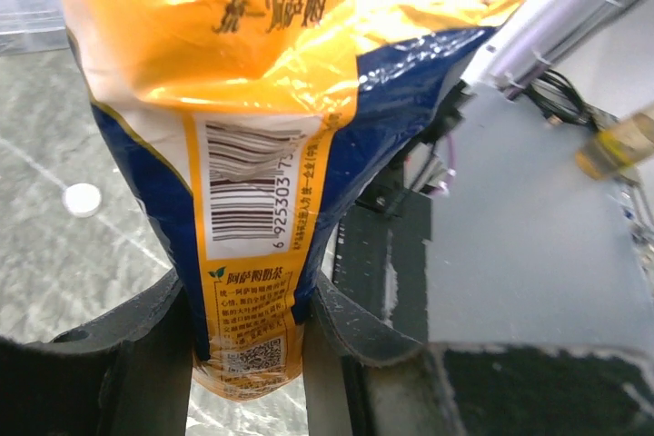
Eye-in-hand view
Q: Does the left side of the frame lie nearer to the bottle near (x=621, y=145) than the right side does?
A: No.
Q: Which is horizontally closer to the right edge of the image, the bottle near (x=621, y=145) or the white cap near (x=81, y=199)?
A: The bottle.
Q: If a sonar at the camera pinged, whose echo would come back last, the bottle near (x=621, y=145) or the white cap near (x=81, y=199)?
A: The bottle.
